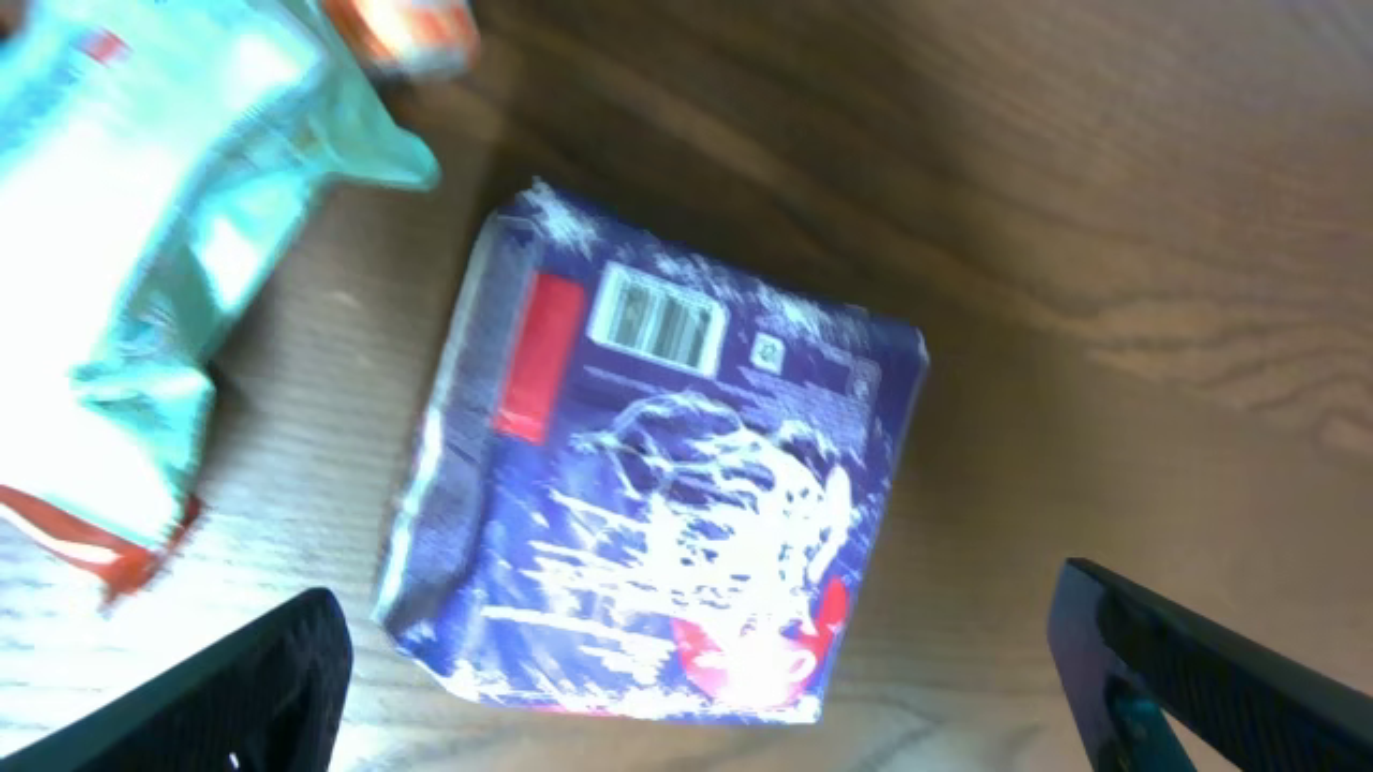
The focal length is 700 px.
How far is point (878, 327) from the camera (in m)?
0.198
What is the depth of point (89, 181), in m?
0.112
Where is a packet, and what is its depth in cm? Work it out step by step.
Position in the image: (659, 436)
Endpoints: (577, 711), (714, 262)
Span in pixels = √((714 - 577)² + (711 - 262)²) = 469 px
Actual span ≈ 11.7 cm
Depth = focal length × actual span / span in pixels = 700 × 11.7 / 469 = 17.5 cm
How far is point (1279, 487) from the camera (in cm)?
40.9
